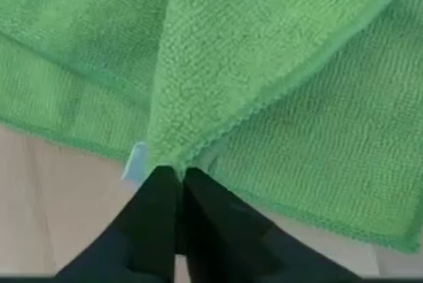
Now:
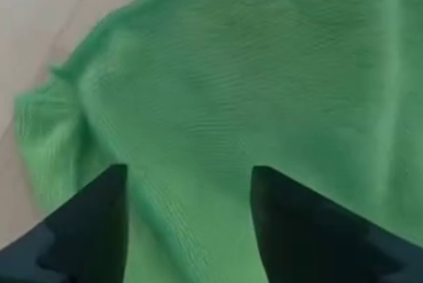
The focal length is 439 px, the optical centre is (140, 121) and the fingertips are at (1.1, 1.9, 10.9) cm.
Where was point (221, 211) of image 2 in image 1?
out of view
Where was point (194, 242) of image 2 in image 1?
[6, 12]
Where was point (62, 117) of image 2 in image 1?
out of view
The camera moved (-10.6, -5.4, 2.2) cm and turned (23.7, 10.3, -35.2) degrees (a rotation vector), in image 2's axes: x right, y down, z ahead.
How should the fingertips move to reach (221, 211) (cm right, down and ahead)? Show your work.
Same point in image 1: out of view, so can't triangulate
Depth by eye ≈ 18.6 cm
Right of the camera = (x − centre x) × depth / focal length = (221 − 140) × 18.6 / 439 = 3.4 cm
Down from the camera = (y − centre y) × depth / focal length = (211 − 121) × 18.6 / 439 = 3.8 cm
From the fingertips = (right, down, depth) − fingertips = (3.4, 3.8, 18.6) − (1.1, 1.9, 10.9) = (2.3, 1.9, 7.7) cm
Between the fingers? no
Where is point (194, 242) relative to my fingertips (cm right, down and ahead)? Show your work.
Same point in image 1: (6, 12)
Lens distortion: small
Corrected for the turn = (6, 12) rotated by (-23.7, -10.3, 35.2) degrees = (-36, 103)
Shift in x = -36 − 194 = -230 px
Pixels from centre = -36 − 140 = -176 px
Depth = (focal length × move right − pixels from centre × move ahead) / shift = (439 × (-10.6) − (-176) × 2.2) / (-230) = (-4653.4 − (-387.2)) / (-230) = -4266.2 / (-230) = 18.5 cm
Right of the camera = (x − centre x) × depth / focal length = (194 − 140) × 18.5 / 439 = 2.3 cm
Down from the camera = (y − centre y) × depth / focal length = (242 − 121) × 18.5 / 439 = 5.1 cm
From the fingertips = (right, down, depth) − fingertips = (2.3, 5.1, 18.5) − (1.1, 1.9, 10.9) = (1.2, 3.2, 7.6) cm
Between the fingers? no
